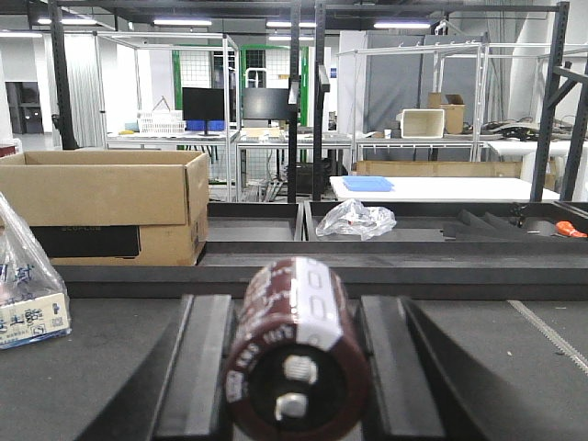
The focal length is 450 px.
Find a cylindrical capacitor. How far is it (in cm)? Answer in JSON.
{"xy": [297, 371], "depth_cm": 8.7}
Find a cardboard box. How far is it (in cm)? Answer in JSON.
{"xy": [101, 207], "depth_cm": 95.4}
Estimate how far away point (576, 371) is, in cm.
74.0
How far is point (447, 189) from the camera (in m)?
2.147
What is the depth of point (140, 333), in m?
0.849
